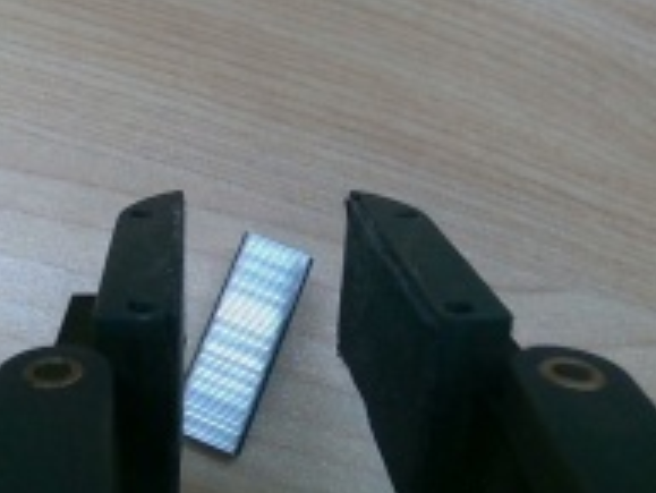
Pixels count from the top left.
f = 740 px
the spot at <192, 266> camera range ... 13.4 cm
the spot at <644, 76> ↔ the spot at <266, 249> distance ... 9.1 cm
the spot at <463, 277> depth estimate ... 8.3 cm
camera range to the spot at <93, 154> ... 13.6 cm
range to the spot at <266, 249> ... 12.8 cm
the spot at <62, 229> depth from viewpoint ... 13.2 cm
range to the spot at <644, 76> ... 16.5 cm
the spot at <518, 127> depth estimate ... 15.6 cm
